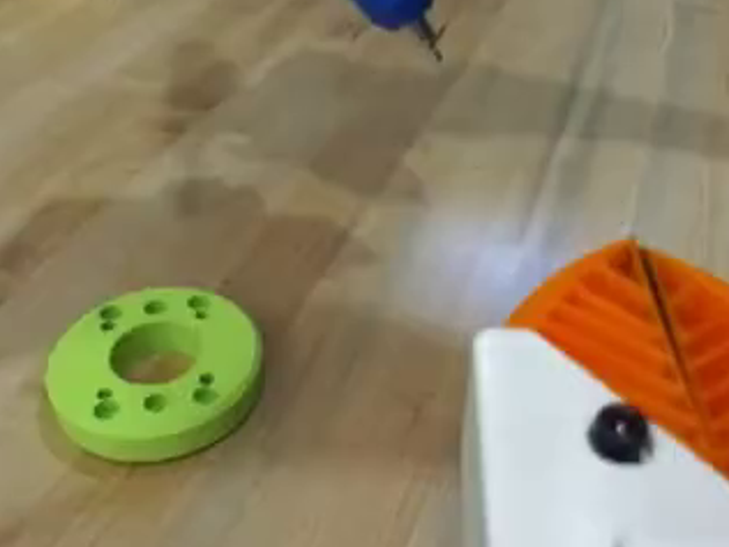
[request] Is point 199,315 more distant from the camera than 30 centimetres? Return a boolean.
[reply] true
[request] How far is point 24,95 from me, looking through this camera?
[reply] 57.5 centimetres
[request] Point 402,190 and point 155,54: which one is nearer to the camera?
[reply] point 402,190
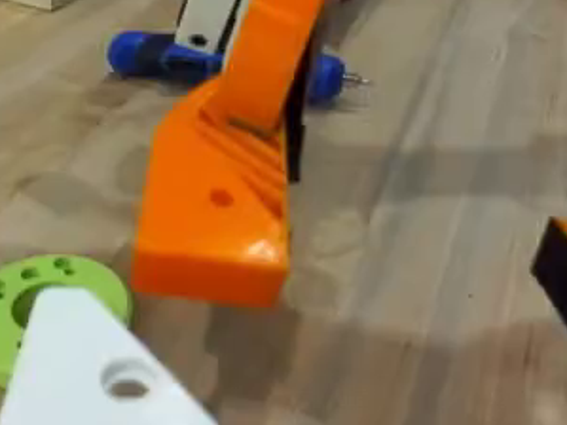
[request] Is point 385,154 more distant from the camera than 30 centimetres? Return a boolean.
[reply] true
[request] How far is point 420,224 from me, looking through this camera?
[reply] 48.1 centimetres
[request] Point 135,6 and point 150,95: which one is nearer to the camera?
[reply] point 150,95
